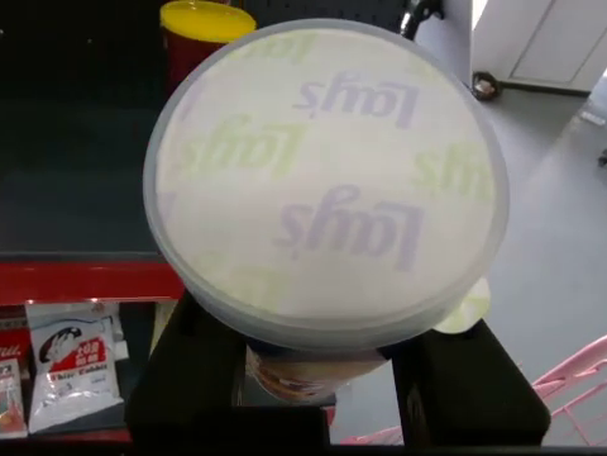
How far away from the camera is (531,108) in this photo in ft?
10.63

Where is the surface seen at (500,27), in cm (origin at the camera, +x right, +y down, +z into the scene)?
(143.0, -146.3, 310.3)

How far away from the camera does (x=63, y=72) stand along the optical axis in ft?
1.80

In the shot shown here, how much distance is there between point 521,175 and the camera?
101.65 inches

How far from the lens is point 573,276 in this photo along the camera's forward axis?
2.05 metres

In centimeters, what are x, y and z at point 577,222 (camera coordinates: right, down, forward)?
(149.4, -3.1, 235.3)

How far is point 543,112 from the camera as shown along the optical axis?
324.3cm

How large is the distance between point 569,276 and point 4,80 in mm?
2289

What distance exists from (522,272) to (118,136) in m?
1.95

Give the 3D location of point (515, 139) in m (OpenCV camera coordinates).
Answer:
(1.419, -0.590, 2.866)

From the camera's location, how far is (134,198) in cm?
44.7

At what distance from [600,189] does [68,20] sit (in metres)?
3.00

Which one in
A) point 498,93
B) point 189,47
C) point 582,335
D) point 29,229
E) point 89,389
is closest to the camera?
point 189,47

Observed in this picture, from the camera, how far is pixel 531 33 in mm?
3189

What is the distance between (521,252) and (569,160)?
1162 millimetres

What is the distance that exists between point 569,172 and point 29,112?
299.9 cm

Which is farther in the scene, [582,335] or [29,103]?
[582,335]

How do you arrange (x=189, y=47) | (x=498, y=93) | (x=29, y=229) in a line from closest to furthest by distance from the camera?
(x=189, y=47), (x=29, y=229), (x=498, y=93)

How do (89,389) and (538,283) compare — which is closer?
(89,389)

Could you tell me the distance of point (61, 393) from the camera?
2.128 feet

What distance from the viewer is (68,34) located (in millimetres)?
523

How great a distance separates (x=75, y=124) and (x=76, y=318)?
36.0cm

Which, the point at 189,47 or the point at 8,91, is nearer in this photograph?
the point at 189,47
